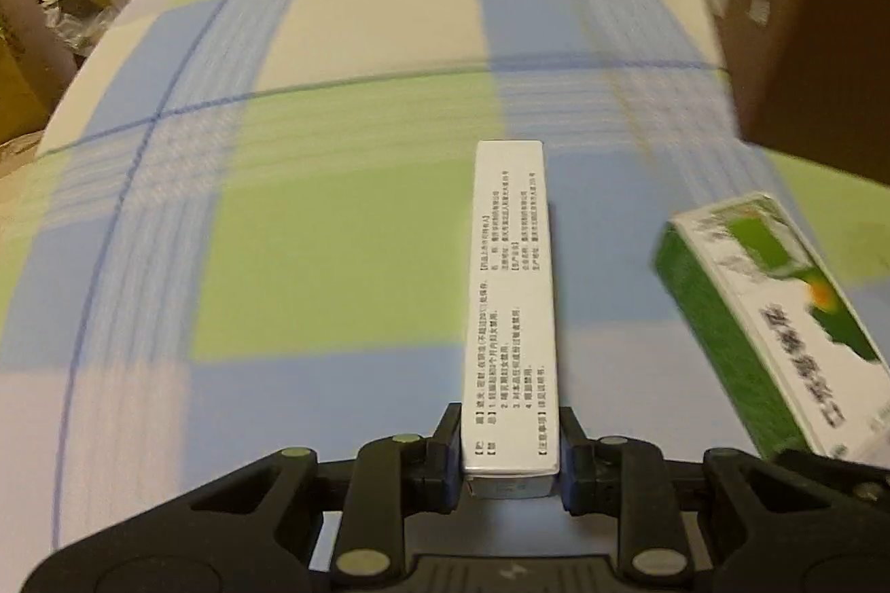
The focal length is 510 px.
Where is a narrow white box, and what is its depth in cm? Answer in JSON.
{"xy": [509, 370], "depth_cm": 13.9}
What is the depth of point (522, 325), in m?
0.15
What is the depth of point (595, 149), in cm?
24.9
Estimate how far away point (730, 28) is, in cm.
28.3
